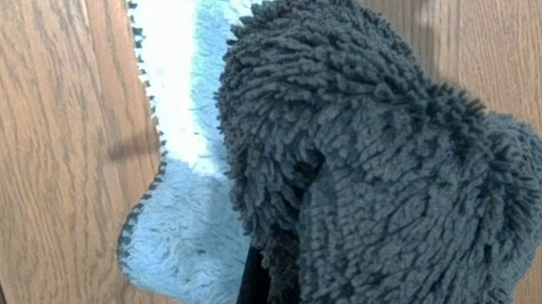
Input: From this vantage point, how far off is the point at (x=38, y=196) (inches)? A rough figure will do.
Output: 21 inches
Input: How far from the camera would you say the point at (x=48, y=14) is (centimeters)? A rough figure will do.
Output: 49 centimeters
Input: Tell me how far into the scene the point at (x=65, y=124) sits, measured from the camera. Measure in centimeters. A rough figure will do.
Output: 51 centimeters
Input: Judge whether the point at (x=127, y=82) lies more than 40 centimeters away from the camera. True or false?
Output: True
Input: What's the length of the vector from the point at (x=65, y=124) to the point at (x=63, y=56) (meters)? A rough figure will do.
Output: 0.05 meters
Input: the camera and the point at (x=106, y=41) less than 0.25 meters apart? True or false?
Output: False
